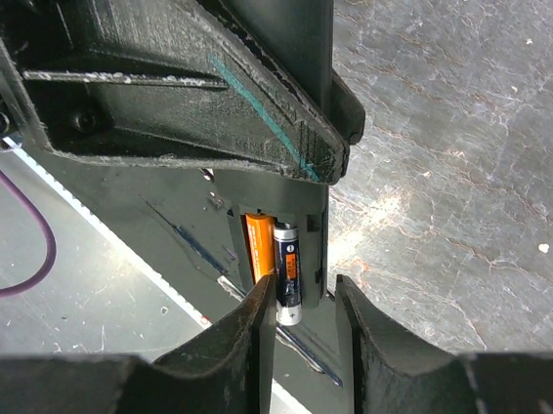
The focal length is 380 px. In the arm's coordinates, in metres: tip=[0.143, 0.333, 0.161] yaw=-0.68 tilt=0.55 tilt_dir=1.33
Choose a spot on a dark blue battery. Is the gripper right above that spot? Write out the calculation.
Dark blue battery: at (285, 269)
Spot straight below the gripper: (305, 281)
Gap right in the image ≈ -0.006 m
Gap up in the image ≈ 0.008 m
Image right, in the arm's axes = (cos(yaw), sin(yaw)) = (cos(-0.68), sin(-0.68)) = (0.778, -0.629)
Image up, in the arm's axes = (-sin(yaw), cos(yaw)) = (0.629, 0.778)
Move = gap right × image right + gap up × image up = -0.006 × (0.778, -0.629) + 0.008 × (0.629, 0.778) = (0.000, 0.010) m
Goal = tip + move = (0.143, 0.333) + (0.000, 0.010) = (0.143, 0.343) m
Distance to move = √(0.000² + 0.010²) = 0.010 m
Lined up (within 0.02 m)? 0.010 < 0.02, so yes
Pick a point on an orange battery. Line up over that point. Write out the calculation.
Orange battery: at (259, 249)
Spot straight below the gripper: (305, 281)
Gap right in the image ≈ -0.016 m
Gap up in the image ≈ 0.015 m
Image right, in the arm's axes = (cos(yaw), sin(yaw)) = (cos(-0.68), sin(-0.68)) = (0.778, -0.629)
Image up, in the arm's axes = (-sin(yaw), cos(yaw)) = (0.629, 0.778)
Move = gap right × image right + gap up × image up = -0.016 × (0.778, -0.629) + 0.015 × (0.629, 0.778) = (-0.003, 0.022) m
Goal = tip + move = (0.143, 0.333) + (-0.003, 0.022) = (0.140, 0.355) m
Distance to move = √((-0.003)² + 0.022²) = 0.022 m
Lined up already (within 0.02 m)? 0.022 ≥ 0.02, so no
